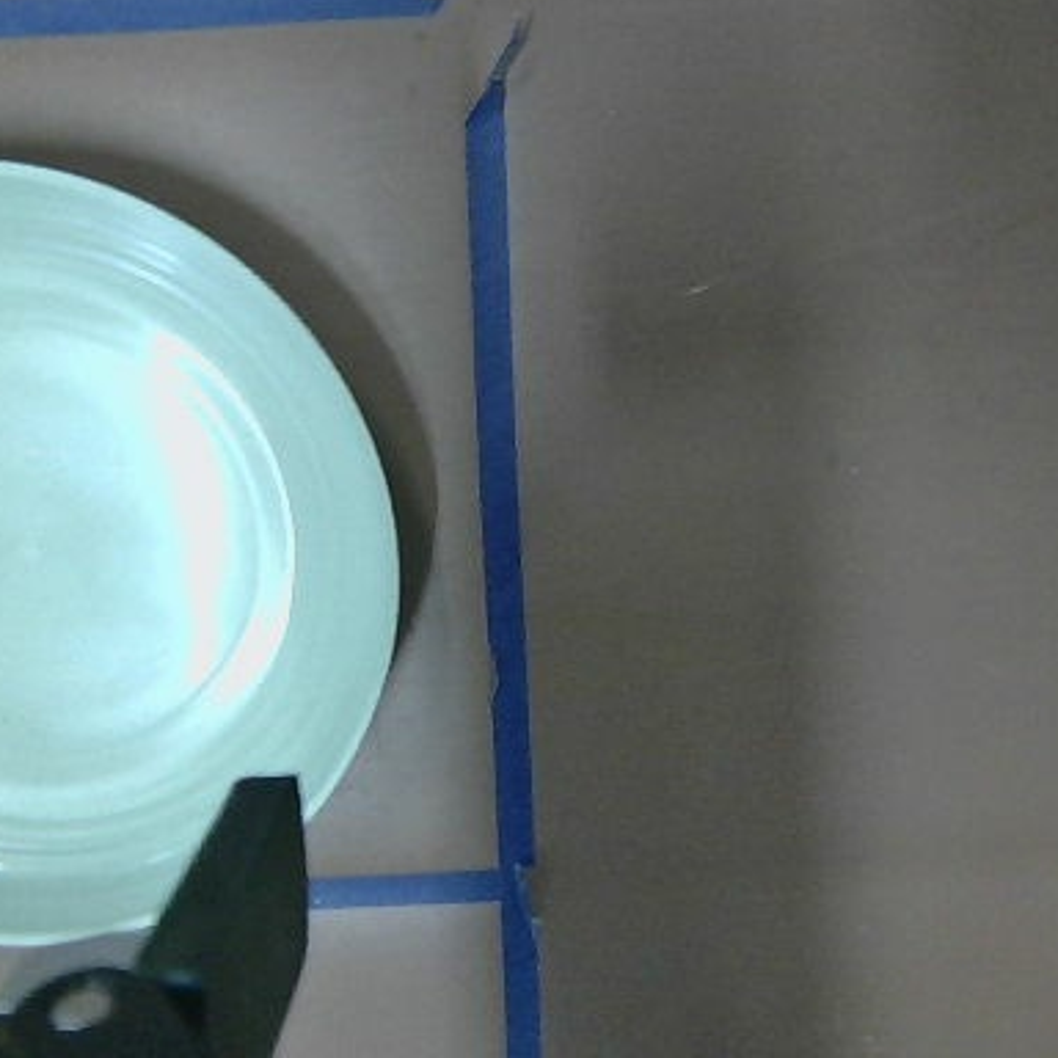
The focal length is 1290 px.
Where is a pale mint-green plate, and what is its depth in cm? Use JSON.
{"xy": [37, 527], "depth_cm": 33.4}
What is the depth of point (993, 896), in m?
0.367
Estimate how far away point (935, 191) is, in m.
0.322
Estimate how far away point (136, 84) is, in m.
0.315
